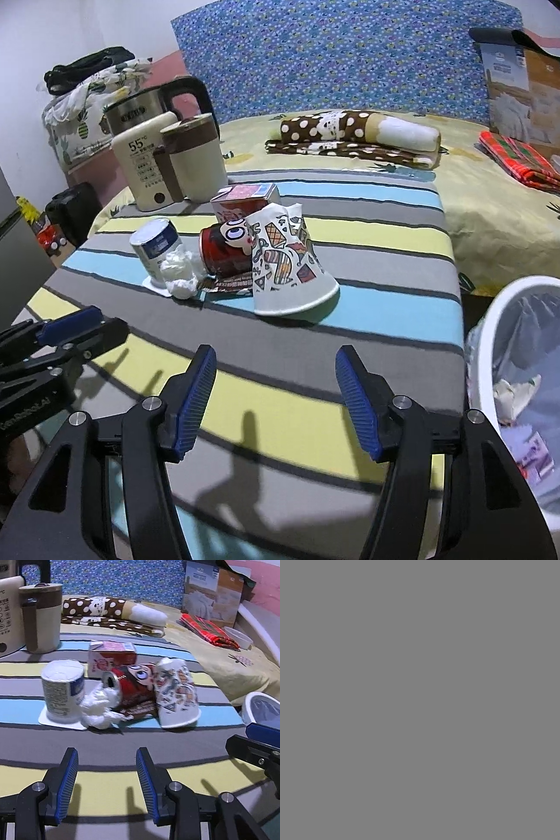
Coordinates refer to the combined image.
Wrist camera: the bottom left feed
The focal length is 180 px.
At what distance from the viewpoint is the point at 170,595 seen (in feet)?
4.413

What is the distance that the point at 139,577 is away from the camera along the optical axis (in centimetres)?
118.3

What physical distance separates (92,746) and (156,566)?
1490 millimetres

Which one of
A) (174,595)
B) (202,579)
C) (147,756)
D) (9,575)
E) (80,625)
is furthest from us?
(174,595)

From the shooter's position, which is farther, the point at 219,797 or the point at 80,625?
the point at 80,625

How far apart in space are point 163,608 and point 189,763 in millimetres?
1370

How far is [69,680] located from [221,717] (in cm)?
23.2

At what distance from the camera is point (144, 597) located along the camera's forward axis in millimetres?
1306

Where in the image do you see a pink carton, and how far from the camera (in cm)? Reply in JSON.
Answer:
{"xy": [110, 655], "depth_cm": 25.4}

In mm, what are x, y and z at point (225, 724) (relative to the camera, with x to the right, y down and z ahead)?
(135, 36, 258)

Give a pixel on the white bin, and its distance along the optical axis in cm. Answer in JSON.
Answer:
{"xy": [253, 702], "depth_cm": 37.2}

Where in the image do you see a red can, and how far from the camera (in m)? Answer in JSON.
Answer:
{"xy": [131, 685], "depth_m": 0.208}

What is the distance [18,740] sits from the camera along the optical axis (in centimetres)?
15.6

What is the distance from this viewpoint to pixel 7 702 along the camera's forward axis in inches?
7.52

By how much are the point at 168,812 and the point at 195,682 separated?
29.9 centimetres

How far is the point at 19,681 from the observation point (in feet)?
0.750

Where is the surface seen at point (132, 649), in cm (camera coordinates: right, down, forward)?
(-1.0, -7.5, 26.3)

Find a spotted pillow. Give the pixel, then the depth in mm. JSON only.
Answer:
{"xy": [110, 611], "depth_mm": 678}

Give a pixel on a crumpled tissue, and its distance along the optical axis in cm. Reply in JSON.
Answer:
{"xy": [99, 708], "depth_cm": 18.2}

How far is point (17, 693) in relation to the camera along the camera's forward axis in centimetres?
20.7

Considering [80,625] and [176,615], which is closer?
[80,625]

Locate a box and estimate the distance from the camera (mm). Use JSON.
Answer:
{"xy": [213, 588], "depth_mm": 996}

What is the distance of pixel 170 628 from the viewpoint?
879mm
